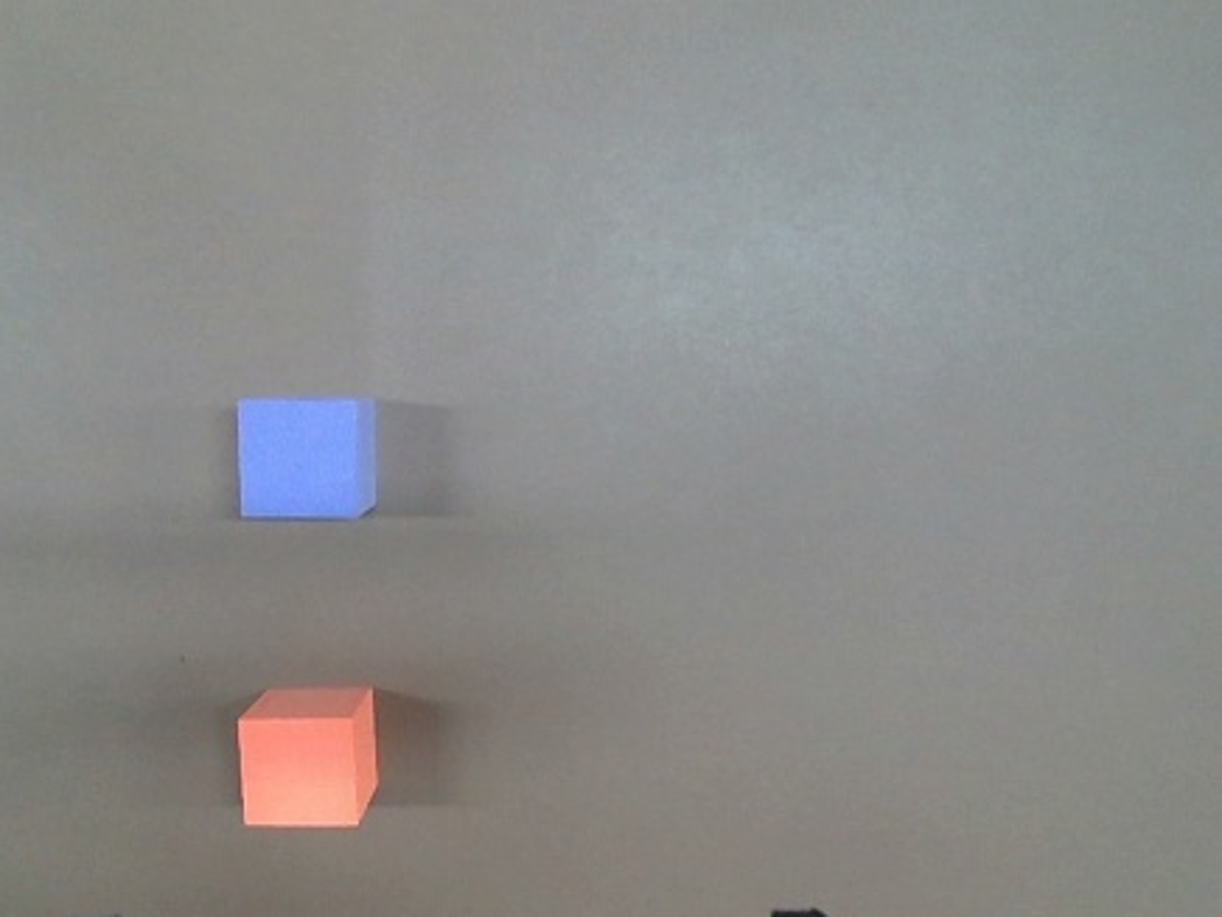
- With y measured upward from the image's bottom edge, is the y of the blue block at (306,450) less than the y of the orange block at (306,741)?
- No
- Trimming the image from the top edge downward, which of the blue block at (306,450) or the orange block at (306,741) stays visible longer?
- The orange block
